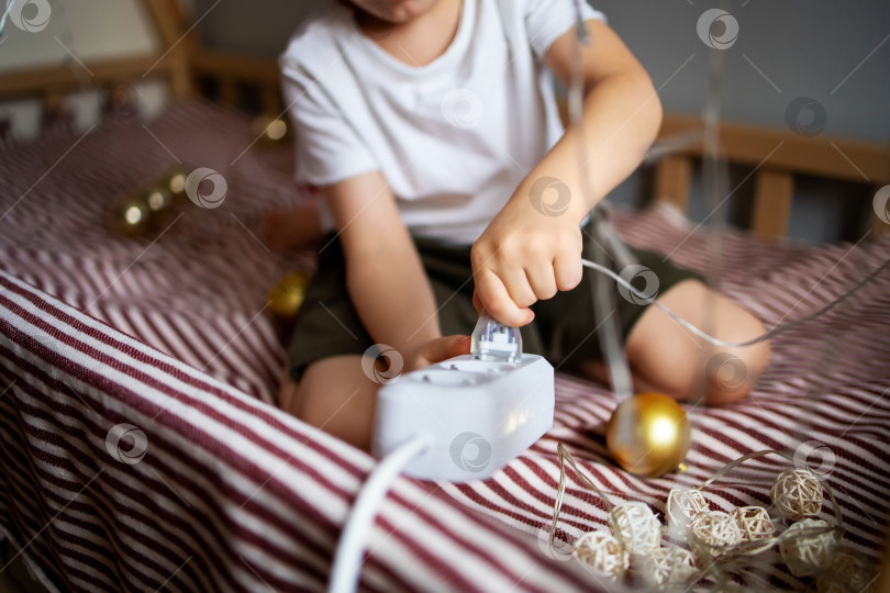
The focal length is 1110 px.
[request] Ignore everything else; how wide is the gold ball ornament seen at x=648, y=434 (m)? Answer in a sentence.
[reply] The span of the gold ball ornament seen at x=648, y=434 from edge to edge is 0.061 m.
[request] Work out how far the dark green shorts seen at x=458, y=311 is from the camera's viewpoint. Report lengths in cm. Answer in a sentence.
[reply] From where the picture was taken, the dark green shorts seen at x=458, y=311 is about 96.2 cm away.
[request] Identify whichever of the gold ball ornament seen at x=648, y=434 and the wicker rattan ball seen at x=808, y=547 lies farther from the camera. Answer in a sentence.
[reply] As for the gold ball ornament seen at x=648, y=434 and the wicker rattan ball seen at x=808, y=547, the farther away is the gold ball ornament.
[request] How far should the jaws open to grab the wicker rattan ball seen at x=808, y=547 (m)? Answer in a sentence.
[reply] Side to side, the width of the wicker rattan ball seen at x=808, y=547 is about 0.035 m.
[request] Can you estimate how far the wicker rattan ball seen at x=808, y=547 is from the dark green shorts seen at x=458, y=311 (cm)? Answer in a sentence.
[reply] The distance of the dark green shorts seen at x=458, y=311 from the wicker rattan ball seen at x=808, y=547 is about 39.7 cm.
